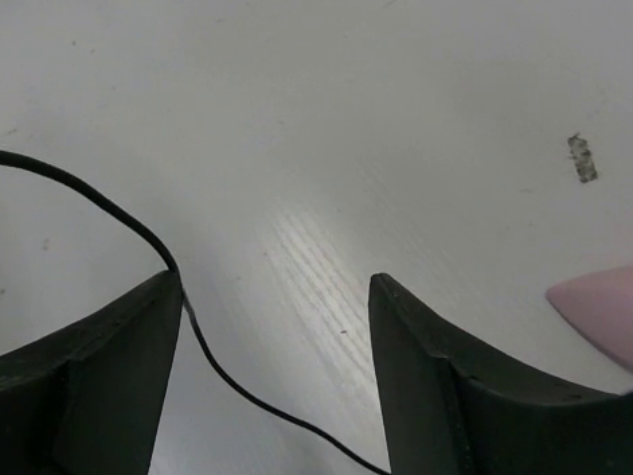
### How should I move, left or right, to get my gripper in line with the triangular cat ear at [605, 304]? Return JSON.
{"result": "right"}

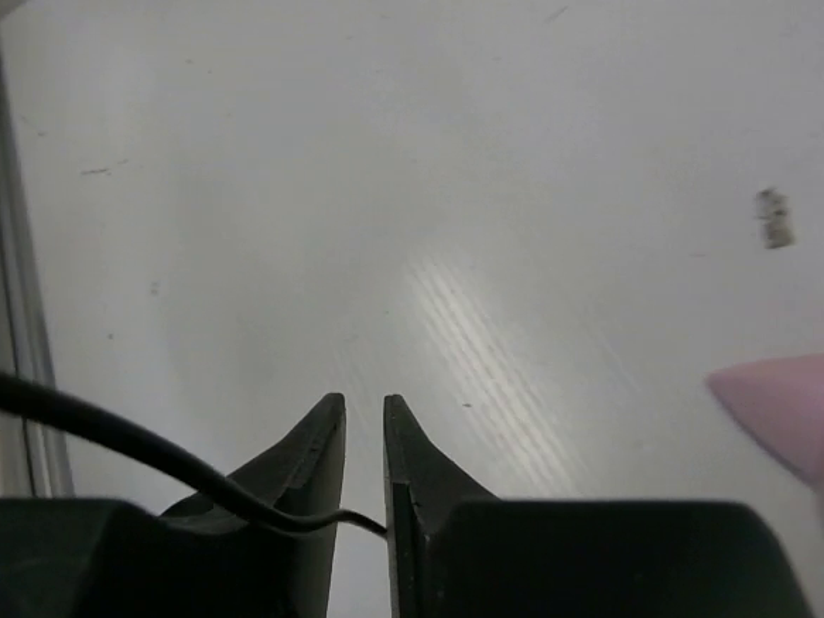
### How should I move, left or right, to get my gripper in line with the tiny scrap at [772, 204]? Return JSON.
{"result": "right"}

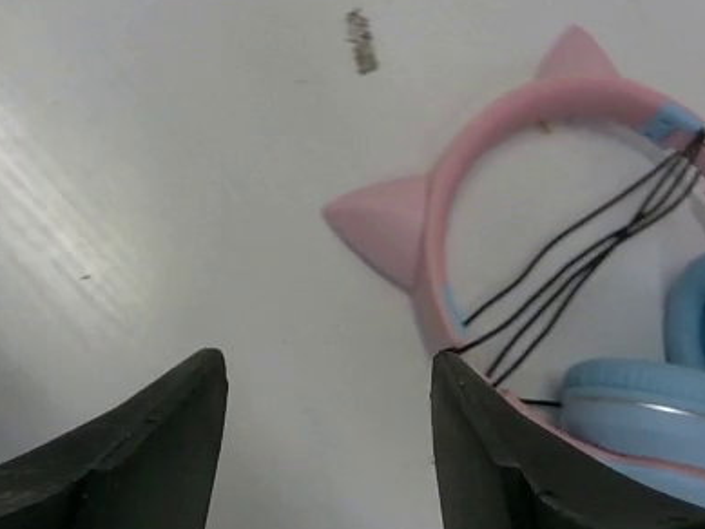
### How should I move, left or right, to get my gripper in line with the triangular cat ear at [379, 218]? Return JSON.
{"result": "right"}

